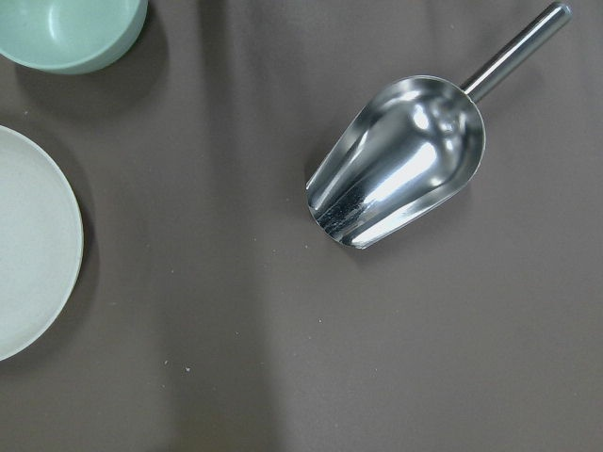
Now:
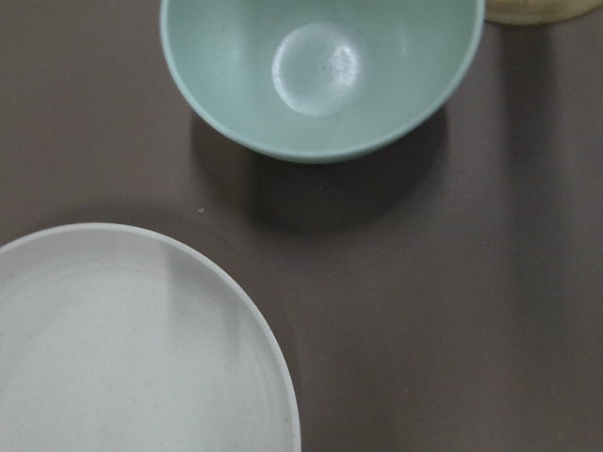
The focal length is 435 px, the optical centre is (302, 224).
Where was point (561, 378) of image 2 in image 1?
[234, 186]
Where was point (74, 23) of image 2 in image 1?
out of view
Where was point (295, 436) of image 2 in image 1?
[78, 222]
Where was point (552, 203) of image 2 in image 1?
[228, 90]
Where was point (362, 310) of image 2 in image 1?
[125, 161]
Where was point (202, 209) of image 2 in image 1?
[26, 112]
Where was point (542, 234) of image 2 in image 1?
[222, 108]
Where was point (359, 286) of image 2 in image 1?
[123, 148]
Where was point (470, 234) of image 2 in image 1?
[183, 112]
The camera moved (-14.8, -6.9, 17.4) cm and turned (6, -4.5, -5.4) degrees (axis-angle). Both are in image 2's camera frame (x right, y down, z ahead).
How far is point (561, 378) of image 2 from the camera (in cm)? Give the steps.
In image 1: (234, 186)
Lens distortion: small
With the camera's turn undone = (234, 186) rotated by (-6, 4.5, 5.4) degrees = (271, 227)
Shift in x = 271 - 561 = -290 px
Pixels from centre = 271 - 302 = -31 px
Depth = (focal length × move right - pixels from centre × move ahead) / shift = (435 × (-14.8) - (-31) × 17.4) / (-290) = (-6438 - (-539.4)) / (-290) = -5898.6 / (-290) = 20.3 cm
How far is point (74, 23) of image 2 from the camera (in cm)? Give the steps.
In image 1: out of view, so can't triangulate
Estimated depth ≈ 25.4 cm
